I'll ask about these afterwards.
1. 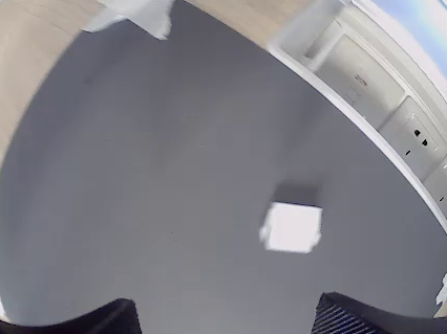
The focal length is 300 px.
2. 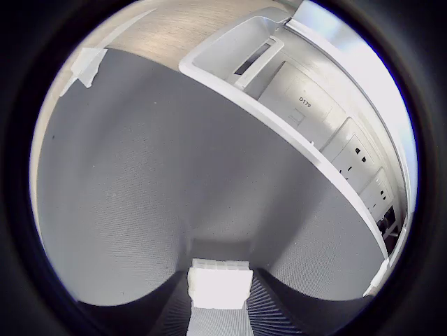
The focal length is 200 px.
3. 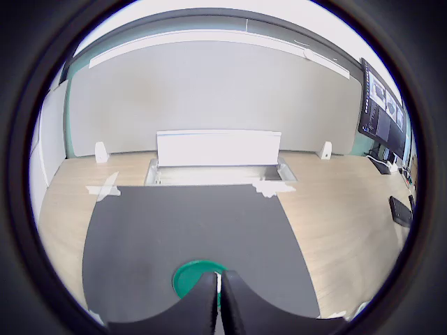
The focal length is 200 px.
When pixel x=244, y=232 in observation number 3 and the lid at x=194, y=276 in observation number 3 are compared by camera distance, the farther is pixel x=244, y=232 in observation number 3.
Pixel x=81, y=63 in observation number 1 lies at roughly 16.0 cm from the camera.
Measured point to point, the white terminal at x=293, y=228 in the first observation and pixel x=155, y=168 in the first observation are 7.7 cm apart.
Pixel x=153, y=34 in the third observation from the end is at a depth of 16.0 cm.
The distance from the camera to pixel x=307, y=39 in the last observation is 34.4 cm.
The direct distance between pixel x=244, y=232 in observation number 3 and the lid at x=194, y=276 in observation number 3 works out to 12.1 cm.
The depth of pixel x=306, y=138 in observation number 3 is 51.5 cm.
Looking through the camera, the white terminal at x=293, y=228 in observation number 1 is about 14.6 cm away.
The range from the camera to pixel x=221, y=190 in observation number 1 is 15.5 cm.
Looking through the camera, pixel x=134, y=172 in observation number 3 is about 42.9 cm away.
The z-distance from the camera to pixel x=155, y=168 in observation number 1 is 15.6 cm.
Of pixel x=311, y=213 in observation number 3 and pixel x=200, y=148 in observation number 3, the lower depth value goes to pixel x=311, y=213 in observation number 3.
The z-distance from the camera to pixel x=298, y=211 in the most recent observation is 37.1 cm.
